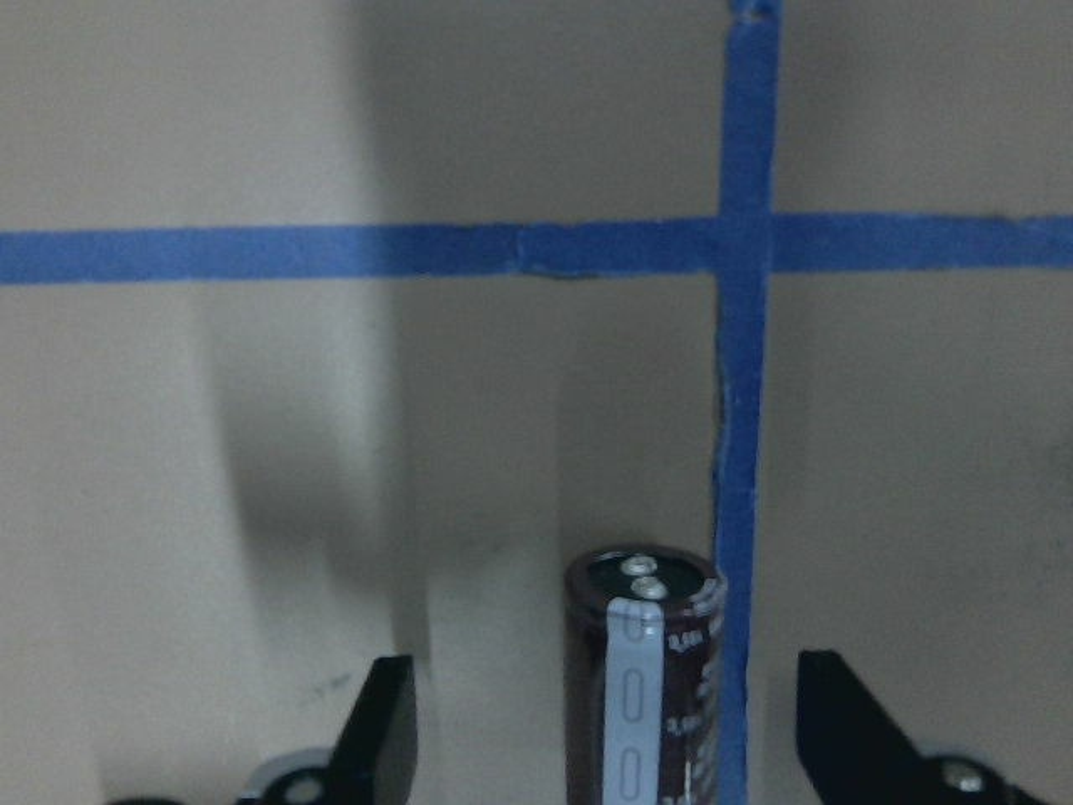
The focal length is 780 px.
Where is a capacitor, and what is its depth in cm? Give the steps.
Position in the image: (646, 673)
Endpoints: (565, 675), (718, 675)
Size in the image = 718 - 565 = 153 px
Real size ≈ 2.9 cm
Distance = focal length · real size / size in the image = 780 · 2.9 / 153 = 14.8 cm
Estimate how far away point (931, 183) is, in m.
0.15
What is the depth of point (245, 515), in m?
0.16
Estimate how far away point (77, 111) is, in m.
0.14
